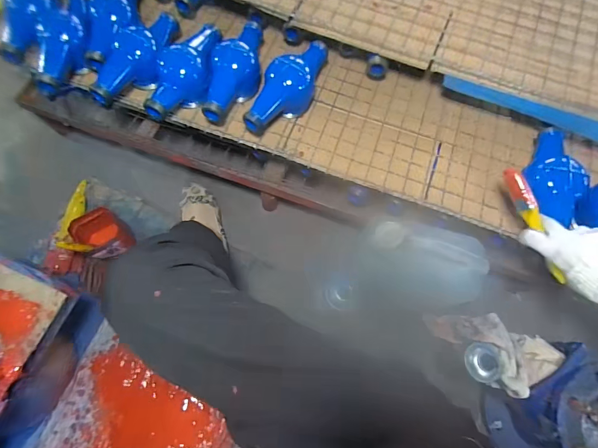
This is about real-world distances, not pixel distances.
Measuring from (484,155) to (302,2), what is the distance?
0.444 m

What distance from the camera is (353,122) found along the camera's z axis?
670mm

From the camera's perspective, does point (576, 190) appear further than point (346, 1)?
No

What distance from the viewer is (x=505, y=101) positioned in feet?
1.958

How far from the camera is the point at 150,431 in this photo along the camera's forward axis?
2.109 ft

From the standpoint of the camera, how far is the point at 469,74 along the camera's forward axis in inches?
23.15

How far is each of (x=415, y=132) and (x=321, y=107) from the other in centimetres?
18.9

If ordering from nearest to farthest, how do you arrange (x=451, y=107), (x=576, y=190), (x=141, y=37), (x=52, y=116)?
1. (x=576, y=190)
2. (x=141, y=37)
3. (x=451, y=107)
4. (x=52, y=116)

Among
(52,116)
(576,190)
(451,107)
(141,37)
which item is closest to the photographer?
(576,190)

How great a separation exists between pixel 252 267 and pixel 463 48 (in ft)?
1.978

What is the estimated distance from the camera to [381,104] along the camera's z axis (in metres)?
0.686

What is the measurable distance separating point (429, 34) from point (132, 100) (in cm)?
58.6

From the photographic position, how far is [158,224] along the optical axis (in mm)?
823

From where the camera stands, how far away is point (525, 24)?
0.629 metres

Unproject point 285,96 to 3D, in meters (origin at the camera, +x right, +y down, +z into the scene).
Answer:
(-0.025, -0.229, 0.620)

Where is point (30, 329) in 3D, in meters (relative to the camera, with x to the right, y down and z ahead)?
(-0.379, 0.149, 0.485)

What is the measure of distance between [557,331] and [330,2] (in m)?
0.802

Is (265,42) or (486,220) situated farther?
(265,42)

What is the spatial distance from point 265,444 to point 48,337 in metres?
0.366

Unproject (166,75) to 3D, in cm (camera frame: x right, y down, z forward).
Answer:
(-23.2, -26.0, 60.2)

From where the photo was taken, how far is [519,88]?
576 millimetres

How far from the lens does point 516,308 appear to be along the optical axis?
75.1 cm

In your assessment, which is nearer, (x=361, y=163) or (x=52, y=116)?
(x=361, y=163)
